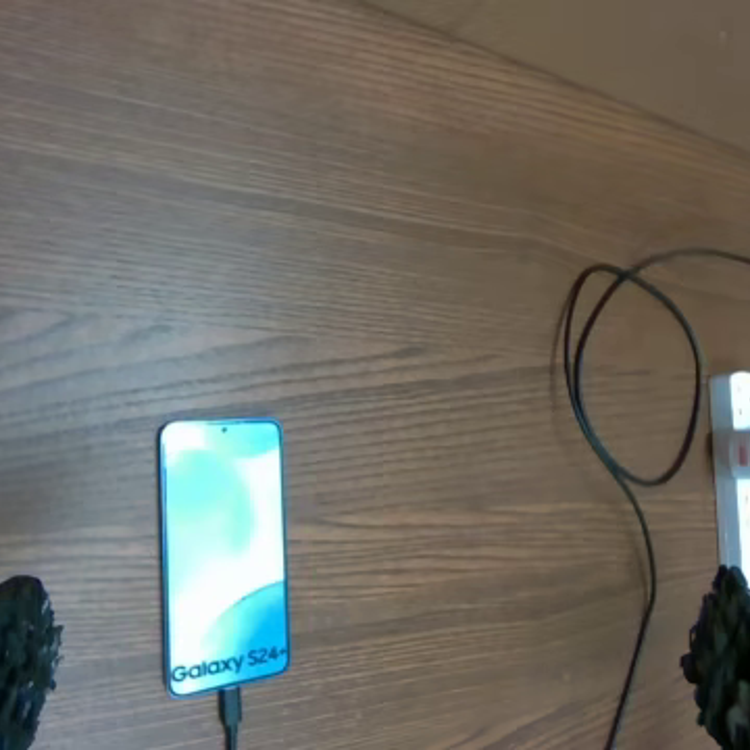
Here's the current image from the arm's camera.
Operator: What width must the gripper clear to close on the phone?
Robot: 74 mm.
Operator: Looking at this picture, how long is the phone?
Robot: 157 mm.
